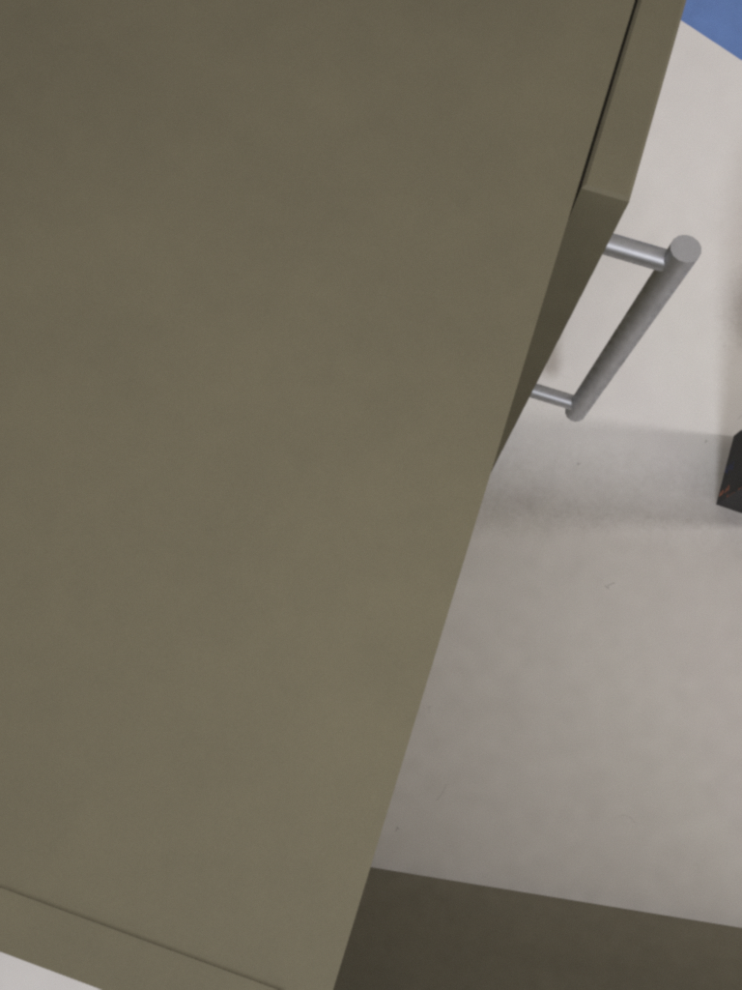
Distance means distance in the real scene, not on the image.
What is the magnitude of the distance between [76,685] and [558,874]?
1.060ft

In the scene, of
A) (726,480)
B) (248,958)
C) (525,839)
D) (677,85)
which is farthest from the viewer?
(677,85)

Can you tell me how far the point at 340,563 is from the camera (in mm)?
210

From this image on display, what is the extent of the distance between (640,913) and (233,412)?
1.144ft

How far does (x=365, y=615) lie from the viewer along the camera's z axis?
0.207 meters

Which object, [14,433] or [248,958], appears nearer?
[248,958]

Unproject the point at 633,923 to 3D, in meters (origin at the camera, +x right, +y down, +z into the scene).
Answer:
(0.120, 0.195, 0.389)

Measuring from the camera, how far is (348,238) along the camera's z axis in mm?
235

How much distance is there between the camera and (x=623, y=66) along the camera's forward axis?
252mm

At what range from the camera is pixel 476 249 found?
23.5cm

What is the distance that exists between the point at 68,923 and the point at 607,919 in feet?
0.930

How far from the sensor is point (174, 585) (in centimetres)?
20.8

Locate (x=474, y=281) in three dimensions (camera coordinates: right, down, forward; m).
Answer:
(0.028, -0.058, 0.232)

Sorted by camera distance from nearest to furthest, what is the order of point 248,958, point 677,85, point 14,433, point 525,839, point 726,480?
point 248,958 → point 14,433 → point 525,839 → point 726,480 → point 677,85

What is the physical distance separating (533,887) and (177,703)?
0.306 metres

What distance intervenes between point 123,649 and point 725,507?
388 millimetres

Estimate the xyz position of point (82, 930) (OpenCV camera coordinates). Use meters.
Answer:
(-0.063, 0.095, 0.187)

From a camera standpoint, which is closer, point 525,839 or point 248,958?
point 248,958

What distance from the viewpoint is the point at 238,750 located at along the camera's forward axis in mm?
198

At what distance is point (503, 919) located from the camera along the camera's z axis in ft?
1.143

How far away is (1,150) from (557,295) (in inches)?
7.10

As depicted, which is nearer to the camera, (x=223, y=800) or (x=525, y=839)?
(x=223, y=800)

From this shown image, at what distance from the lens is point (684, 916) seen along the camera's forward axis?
0.431m
